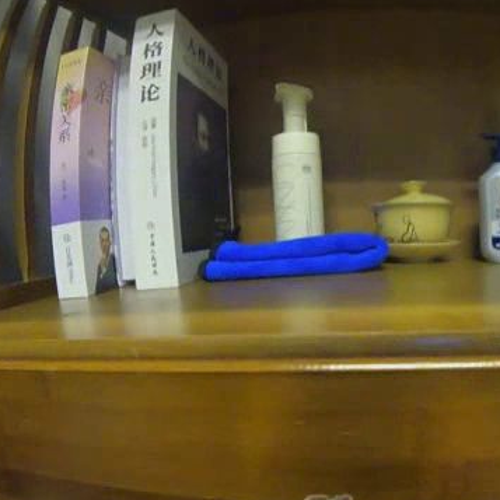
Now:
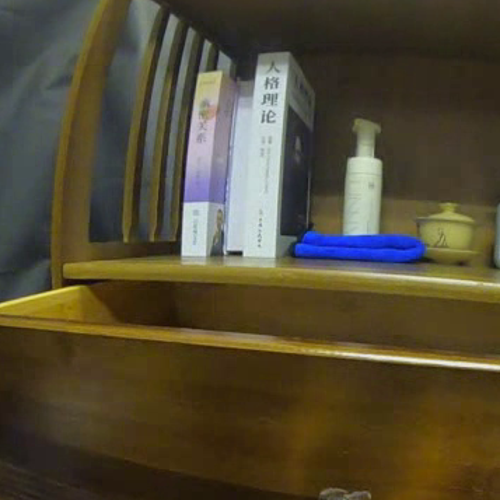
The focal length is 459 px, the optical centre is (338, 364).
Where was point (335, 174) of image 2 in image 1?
[260, 159]
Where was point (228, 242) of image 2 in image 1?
[123, 269]
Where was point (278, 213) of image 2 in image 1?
[175, 223]
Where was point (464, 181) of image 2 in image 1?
[428, 153]
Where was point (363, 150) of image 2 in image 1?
[292, 123]
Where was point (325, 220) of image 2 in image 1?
[254, 221]
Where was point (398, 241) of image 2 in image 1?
[349, 242]
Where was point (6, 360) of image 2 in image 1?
moved
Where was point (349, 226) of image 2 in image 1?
[283, 225]
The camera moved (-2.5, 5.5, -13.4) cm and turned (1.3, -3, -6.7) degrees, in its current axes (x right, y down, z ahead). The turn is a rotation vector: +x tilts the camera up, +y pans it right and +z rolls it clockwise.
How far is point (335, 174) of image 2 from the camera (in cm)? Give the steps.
In image 1: (260, 159)
Lens distortion: too large to triangulate
Estimated depth ≈ 58.9 cm
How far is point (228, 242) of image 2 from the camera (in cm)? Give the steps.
In image 1: (123, 269)
Lens distortion: too large to triangulate
Estimated depth ≈ 48.3 cm
